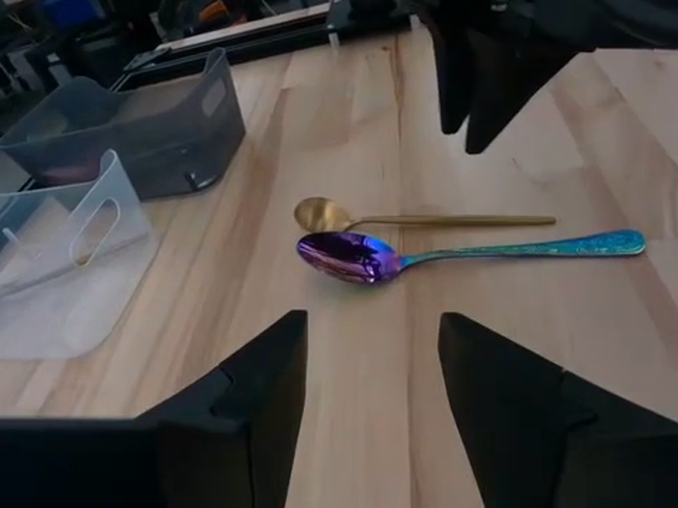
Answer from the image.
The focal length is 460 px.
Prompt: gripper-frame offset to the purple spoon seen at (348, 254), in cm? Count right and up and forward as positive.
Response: -0.6, -4.0, 17.2

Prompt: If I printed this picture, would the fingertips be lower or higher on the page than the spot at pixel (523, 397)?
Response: higher

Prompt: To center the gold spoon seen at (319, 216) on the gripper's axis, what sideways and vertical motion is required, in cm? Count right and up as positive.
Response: -2.6, -2.9

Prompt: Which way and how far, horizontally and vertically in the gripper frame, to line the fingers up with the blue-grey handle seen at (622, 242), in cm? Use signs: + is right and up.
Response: 15.5, -2.7

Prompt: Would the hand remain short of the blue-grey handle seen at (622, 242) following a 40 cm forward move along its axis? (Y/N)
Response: N

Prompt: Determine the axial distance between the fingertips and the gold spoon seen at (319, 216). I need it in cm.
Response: 22.3

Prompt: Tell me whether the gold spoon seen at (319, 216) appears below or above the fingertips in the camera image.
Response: above

